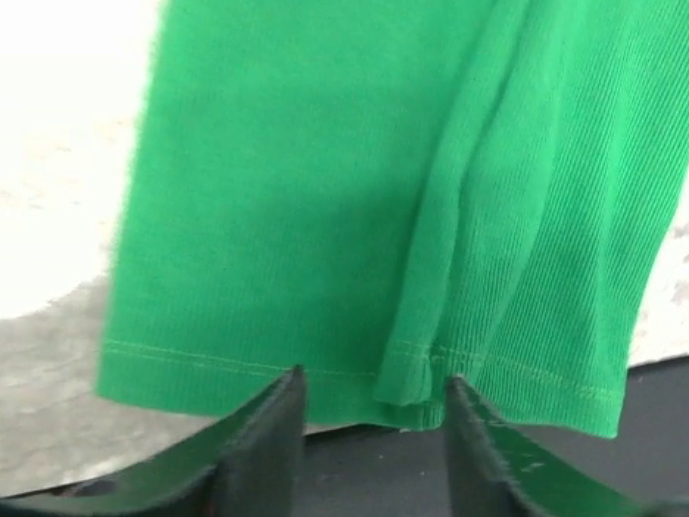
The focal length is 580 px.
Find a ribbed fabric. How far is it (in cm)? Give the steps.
Pixel: (410, 167)
Opposite edges: (132, 172), (677, 199)
Size in pixels = √((677 - 132)² + (199 - 172)²) = 546 px
Physical size ≈ 18.1 cm
Distance = focal length · physical size / size in pixels = 580 · 18.1 / 546 = 19.2 cm
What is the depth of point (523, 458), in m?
0.091
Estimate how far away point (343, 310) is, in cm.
17.9
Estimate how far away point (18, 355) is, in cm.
15.6
